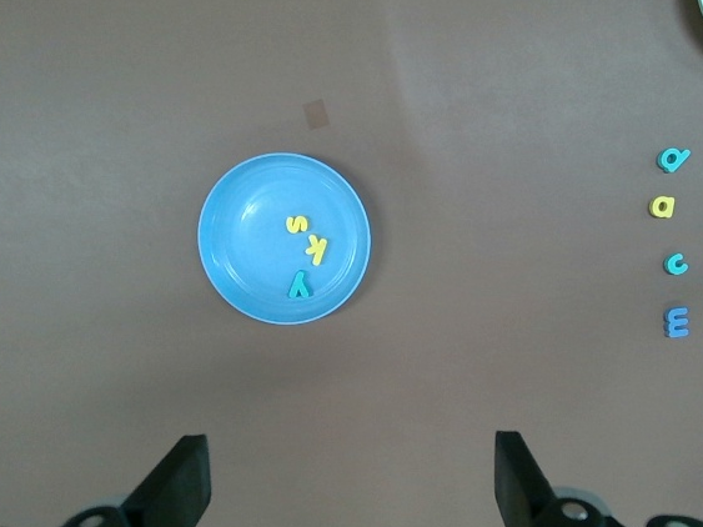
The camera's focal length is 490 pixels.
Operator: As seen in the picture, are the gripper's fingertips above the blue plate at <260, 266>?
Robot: No
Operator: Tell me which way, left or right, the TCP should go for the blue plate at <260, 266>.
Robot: Left
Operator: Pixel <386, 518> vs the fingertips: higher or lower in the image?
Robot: Lower
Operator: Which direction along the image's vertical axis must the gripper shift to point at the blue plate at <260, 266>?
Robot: Up
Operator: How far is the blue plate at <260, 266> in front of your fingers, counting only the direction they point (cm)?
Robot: ~41.6 centimetres
